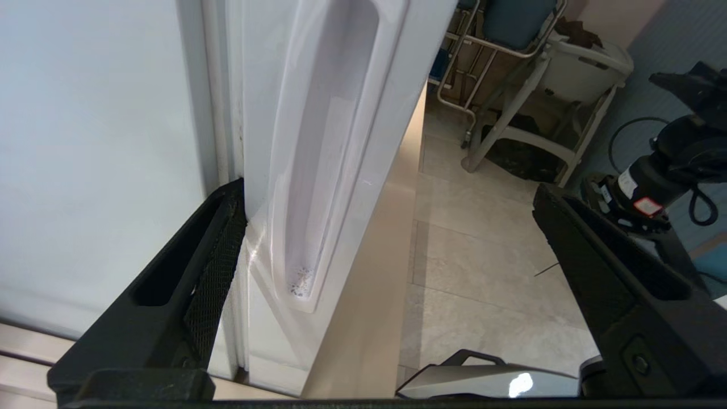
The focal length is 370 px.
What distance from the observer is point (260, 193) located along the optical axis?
5.21 inches

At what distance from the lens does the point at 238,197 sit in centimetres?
13.1
